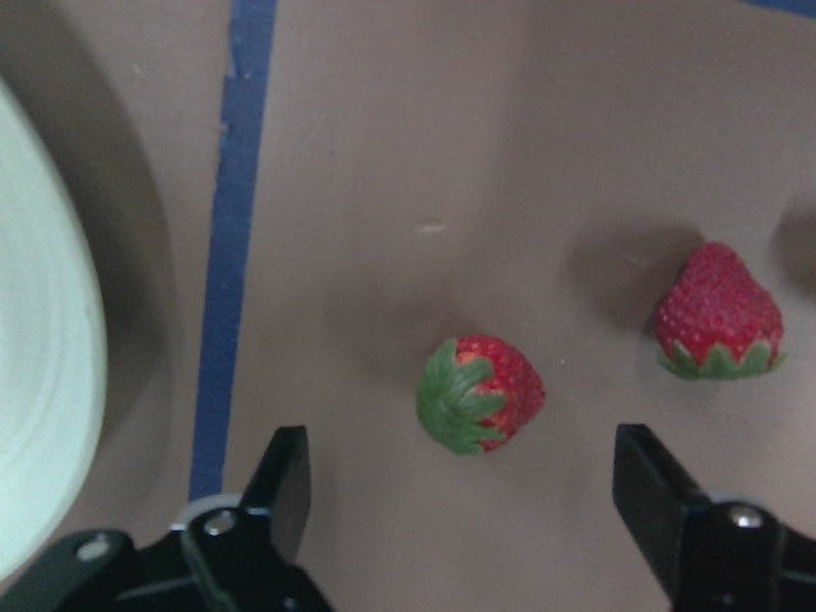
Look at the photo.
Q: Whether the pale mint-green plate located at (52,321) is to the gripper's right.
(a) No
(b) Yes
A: a
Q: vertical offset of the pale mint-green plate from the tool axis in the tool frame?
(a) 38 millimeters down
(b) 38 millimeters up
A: b
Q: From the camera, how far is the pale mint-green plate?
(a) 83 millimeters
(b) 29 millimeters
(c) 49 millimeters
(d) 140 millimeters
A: d
